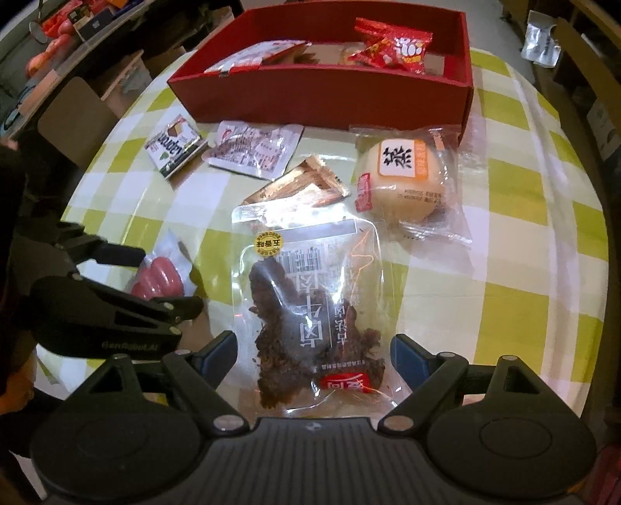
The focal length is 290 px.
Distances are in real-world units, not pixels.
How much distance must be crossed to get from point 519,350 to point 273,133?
26.2cm

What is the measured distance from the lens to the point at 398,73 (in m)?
0.157

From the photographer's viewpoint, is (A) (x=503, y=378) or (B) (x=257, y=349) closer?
(A) (x=503, y=378)

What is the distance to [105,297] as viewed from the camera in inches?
5.10

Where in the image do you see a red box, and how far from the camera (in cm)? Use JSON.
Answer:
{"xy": [322, 93], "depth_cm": 19.7}

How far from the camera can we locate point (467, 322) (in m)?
0.163

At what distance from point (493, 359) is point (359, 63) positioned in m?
0.249

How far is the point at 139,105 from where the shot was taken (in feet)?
1.152

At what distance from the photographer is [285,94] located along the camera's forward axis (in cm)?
21.1

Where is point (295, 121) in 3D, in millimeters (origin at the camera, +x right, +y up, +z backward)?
(-16, 138, -242)

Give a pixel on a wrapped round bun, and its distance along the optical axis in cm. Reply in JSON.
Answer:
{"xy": [404, 178], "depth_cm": 16.2}

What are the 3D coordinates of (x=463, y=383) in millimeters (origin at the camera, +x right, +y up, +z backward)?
(47, -35, -77)

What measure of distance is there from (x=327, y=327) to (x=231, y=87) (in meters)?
0.223

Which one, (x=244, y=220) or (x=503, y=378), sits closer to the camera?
(x=503, y=378)

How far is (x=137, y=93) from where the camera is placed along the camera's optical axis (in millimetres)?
429

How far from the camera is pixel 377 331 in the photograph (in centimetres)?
13.6

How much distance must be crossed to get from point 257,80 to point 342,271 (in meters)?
0.180

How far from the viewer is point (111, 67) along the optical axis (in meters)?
0.428

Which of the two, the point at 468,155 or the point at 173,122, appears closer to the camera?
the point at 468,155
